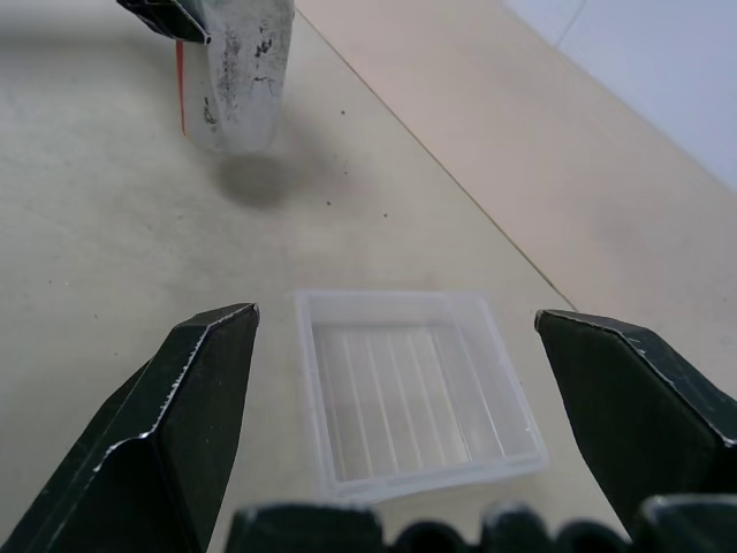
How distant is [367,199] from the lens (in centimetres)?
31.2

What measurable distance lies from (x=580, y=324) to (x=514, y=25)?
703mm

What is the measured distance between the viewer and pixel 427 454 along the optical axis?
0.713 ft

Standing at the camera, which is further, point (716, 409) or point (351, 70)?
point (351, 70)

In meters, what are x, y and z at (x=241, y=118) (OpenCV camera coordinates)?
(-0.064, -0.083, 0.241)

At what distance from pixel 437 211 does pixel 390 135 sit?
0.085 m

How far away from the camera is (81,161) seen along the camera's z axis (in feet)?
0.825

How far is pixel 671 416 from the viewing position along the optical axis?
65 mm

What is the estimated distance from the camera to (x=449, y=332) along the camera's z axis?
0.270 m

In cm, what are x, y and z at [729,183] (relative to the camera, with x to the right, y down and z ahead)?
(45.8, -11.3, 56.0)

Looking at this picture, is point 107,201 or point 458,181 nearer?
point 107,201

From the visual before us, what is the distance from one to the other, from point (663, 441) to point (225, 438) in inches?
2.79

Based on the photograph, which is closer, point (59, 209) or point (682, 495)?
point (682, 495)

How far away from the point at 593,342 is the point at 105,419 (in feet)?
0.263

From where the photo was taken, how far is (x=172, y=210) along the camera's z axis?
252 mm

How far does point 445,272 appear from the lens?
29.2 cm

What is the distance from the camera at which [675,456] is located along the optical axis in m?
0.064

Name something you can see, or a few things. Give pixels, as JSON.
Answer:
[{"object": "clear ribbed box", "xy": [416, 393]}]
